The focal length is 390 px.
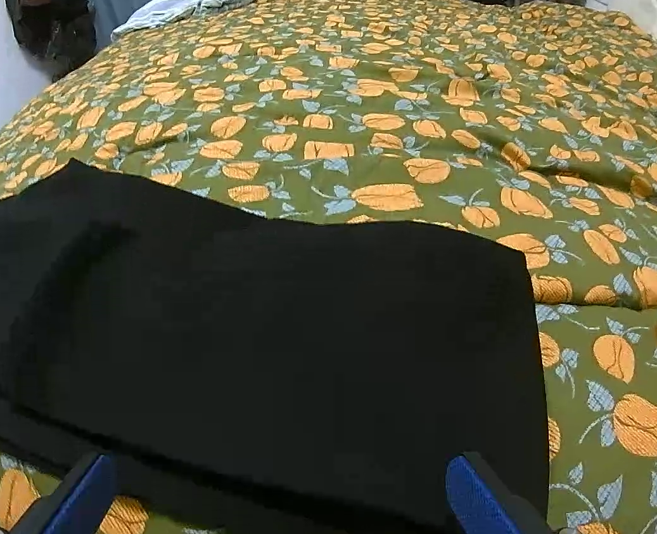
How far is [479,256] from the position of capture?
21.2 centimetres

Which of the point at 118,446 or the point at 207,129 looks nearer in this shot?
the point at 118,446

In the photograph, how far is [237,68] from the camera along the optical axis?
1.825ft

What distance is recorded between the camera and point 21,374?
0.165 m

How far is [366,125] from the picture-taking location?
38.8cm

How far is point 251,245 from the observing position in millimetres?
228

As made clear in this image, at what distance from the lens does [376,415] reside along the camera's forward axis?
0.156 metres

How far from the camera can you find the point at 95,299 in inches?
7.82

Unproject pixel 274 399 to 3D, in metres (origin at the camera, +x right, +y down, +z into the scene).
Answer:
(-0.023, 0.057, 0.159)

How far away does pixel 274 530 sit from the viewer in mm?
127

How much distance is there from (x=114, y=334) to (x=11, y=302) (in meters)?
0.113

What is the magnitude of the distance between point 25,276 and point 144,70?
0.578 m

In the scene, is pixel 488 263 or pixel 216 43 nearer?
pixel 488 263

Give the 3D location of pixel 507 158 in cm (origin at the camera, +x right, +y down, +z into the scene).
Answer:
(19.3, -12.3, 37.9)

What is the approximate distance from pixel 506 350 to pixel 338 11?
1.053 m

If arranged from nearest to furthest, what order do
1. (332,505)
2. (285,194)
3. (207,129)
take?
(332,505)
(285,194)
(207,129)

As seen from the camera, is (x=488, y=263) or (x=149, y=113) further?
(x=149, y=113)

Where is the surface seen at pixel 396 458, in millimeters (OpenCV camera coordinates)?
(29, 75, 141)

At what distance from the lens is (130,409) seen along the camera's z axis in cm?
15.4

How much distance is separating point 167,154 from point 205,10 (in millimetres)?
1065

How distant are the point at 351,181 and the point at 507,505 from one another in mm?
266

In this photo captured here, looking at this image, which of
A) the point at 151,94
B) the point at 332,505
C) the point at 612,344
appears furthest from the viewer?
the point at 151,94

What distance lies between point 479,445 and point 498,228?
170 millimetres
